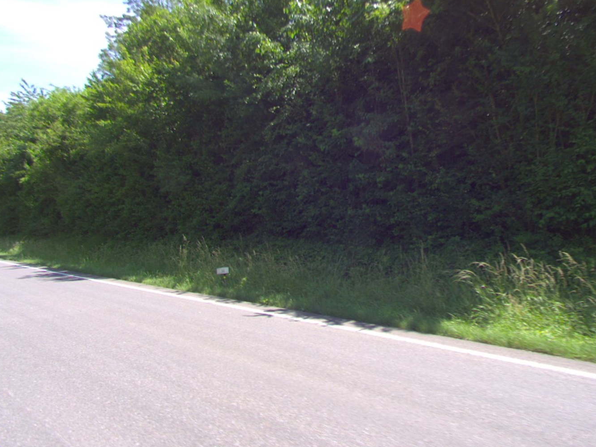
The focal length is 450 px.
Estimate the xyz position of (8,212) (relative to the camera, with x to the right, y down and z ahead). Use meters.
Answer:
(-24.69, -0.92, 40.57)

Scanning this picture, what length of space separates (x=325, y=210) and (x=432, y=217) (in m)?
3.71

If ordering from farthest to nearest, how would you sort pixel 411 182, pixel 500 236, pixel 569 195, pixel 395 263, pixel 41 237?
1. pixel 41 237
2. pixel 411 182
3. pixel 395 263
4. pixel 500 236
5. pixel 569 195

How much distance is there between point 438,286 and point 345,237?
13.0 ft

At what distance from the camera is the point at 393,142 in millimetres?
13280

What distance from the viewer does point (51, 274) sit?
16057 millimetres

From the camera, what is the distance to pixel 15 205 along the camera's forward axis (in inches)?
1510

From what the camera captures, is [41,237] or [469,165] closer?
[469,165]

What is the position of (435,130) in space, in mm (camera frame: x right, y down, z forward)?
(3530, -2325, 11183)

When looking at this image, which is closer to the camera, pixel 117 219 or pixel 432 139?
pixel 432 139

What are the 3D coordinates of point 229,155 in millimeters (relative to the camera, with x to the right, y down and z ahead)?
(-2697, -2647, 18129)

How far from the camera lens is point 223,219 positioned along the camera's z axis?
57.4 feet

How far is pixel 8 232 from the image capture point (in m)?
40.7

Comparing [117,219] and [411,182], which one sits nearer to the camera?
[411,182]

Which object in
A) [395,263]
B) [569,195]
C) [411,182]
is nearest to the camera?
[569,195]

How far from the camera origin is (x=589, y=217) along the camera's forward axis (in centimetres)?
866

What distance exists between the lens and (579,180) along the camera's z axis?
29.0 ft

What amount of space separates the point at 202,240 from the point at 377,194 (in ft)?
30.4

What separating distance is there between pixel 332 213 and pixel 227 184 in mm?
5756

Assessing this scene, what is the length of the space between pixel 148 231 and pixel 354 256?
519 inches

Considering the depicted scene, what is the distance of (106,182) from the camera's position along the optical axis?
24520mm

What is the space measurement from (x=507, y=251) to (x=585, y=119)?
3067 mm

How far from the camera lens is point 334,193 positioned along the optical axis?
528 inches
